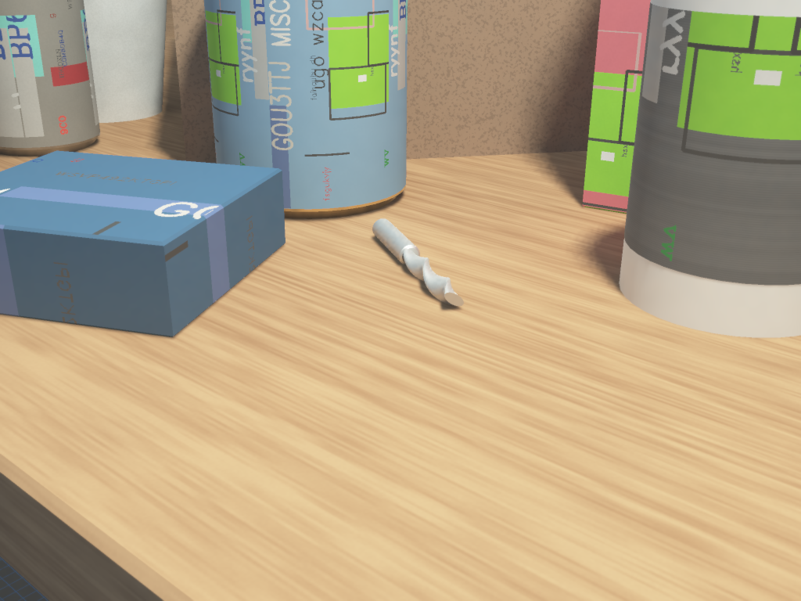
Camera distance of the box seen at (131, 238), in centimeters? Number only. 22.3
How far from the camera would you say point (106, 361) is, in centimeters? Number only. 21.8
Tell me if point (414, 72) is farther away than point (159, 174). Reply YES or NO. YES
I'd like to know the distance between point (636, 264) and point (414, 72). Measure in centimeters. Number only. 17.9
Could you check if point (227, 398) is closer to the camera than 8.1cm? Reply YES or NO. NO
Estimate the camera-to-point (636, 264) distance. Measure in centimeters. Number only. 24.9
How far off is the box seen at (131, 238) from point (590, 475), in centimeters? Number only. 12.6
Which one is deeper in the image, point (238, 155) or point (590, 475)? point (238, 155)
